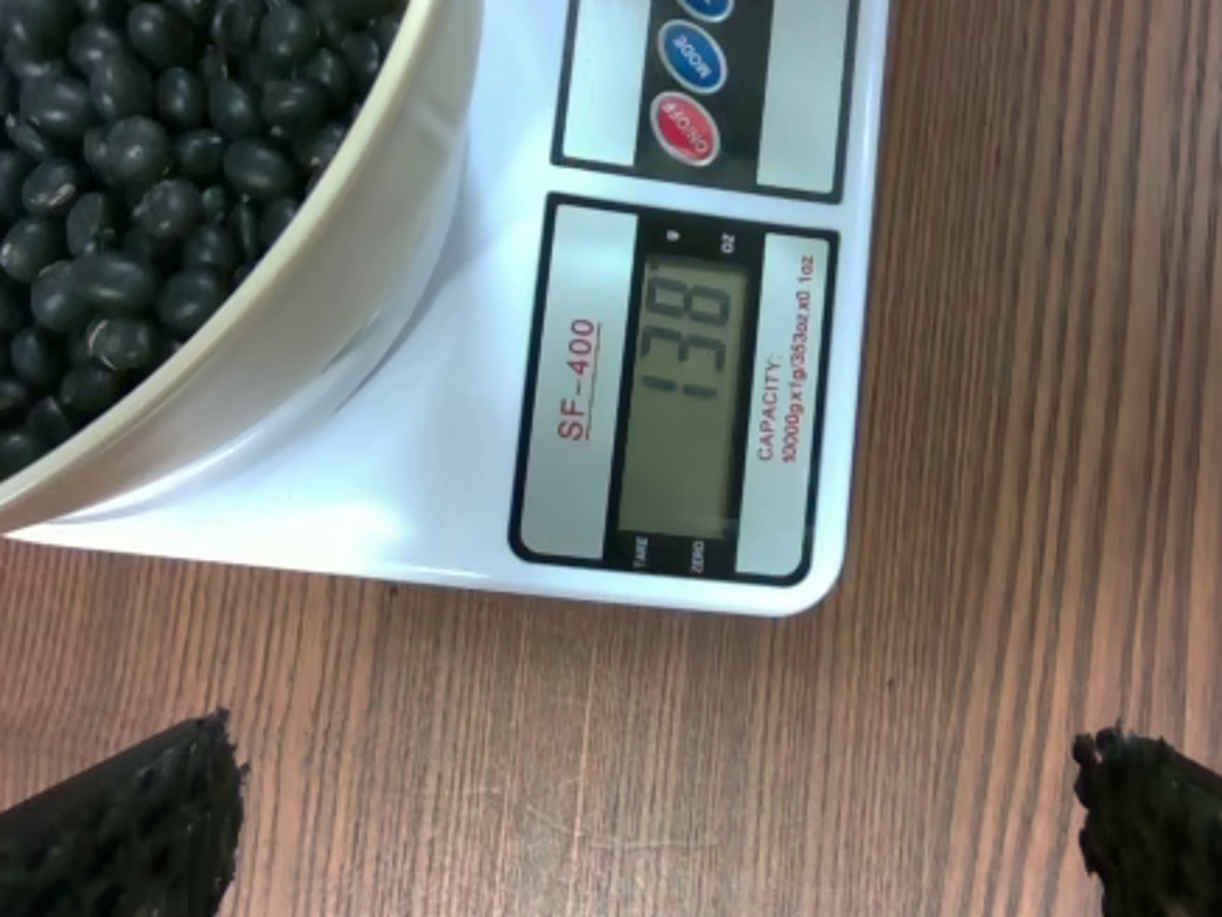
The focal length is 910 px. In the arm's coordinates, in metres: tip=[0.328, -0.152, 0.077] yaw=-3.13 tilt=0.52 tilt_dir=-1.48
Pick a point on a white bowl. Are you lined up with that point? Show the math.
White bowl: pixel (340, 279)
Going straight down, the gripper lands at: (698, 651)
Error right in the image ~ -0.037 m
Error up in the image ~ 0.053 m
Image right, in the arm's axes = (cos(yaw), sin(yaw)) = (cos(-3.13), sin(-3.13)) = (-1.000, -0.012)
Image up, in the arm's axes = (-sin(yaw), cos(yaw)) = (0.012, -1.000)
Move = error right * image right + error up * image up = -0.037 * (-1.000, -0.012) + 0.053 * (0.012, -1.000) = (0.038, -0.053) m
New position = tip + move = (0.328, -0.152) + (0.038, -0.053) = (0.366, -0.205) m
Length of the move = sqrt(0.038**2 + (-0.053)**2) = 0.065 m
Lined up (within 0.02 m)? 0.065 >= 0.02, so no
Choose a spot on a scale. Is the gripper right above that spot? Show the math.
Scale: pixel (589, 438)
Going straight down, the gripper lands at: (698, 651)
Error right in the image ~ -0.020 m
Error up in the image ~ 0.041 m
Image right, in the arm's axes = (cos(yaw), sin(yaw)) = (cos(-3.13), sin(-3.13)) = (-1.000, -0.012)
Image up, in the arm's axes = (-sin(yaw), cos(yaw)) = (0.012, -1.000)
Move = error right * image right + error up * image up = -0.020 * (-1.000, -0.012) + 0.041 * (0.012, -1.000) = (0.020, -0.041) m
New position = tip + move = (0.328, -0.152) + (0.020, -0.041) = (0.348, -0.193) m
Length of the move = sqrt(0.020**2 + (-0.041)**2) = 0.046 m
Lined up (within 0.02 m)? 0.046 >= 0.02, so no
